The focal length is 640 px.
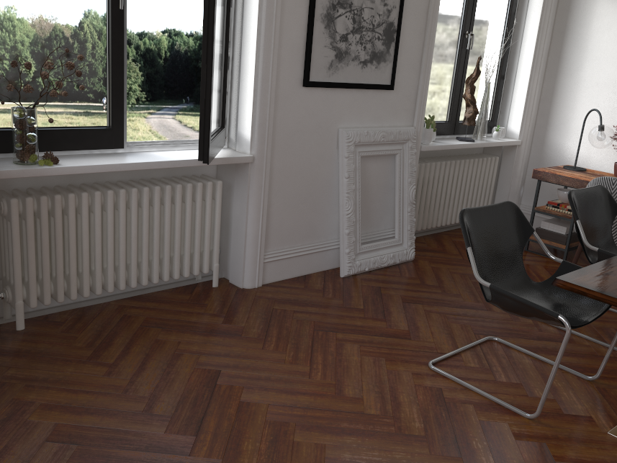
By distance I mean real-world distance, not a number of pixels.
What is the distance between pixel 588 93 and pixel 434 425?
422 cm

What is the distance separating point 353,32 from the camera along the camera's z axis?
4.33 m

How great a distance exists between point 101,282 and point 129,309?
0.80 feet

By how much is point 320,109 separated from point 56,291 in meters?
2.03

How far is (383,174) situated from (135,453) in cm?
304

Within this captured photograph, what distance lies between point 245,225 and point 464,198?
2.68 metres

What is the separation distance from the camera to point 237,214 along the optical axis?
4200 mm

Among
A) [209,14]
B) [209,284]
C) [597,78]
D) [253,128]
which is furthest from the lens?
[597,78]

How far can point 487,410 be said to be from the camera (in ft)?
9.95

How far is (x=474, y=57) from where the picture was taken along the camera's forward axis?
5.82m

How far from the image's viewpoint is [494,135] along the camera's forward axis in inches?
237

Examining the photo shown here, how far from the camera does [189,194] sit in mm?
3938

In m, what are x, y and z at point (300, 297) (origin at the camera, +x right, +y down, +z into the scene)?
(-0.05, 0.44, 4.21)

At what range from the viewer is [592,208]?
13.7ft

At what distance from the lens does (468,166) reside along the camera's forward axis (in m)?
5.97

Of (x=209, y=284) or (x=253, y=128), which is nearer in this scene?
(x=253, y=128)

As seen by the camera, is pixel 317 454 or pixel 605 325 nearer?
pixel 317 454

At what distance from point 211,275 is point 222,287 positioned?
296mm

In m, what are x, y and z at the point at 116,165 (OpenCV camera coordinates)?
(-1.02, -0.35, 3.40)

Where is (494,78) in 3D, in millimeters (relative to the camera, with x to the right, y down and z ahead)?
(1783, -1464, 6123)

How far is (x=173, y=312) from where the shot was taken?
3.82 metres

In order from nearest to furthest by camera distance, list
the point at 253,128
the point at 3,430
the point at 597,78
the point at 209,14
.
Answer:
the point at 3,430, the point at 209,14, the point at 253,128, the point at 597,78

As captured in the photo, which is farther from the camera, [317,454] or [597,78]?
[597,78]
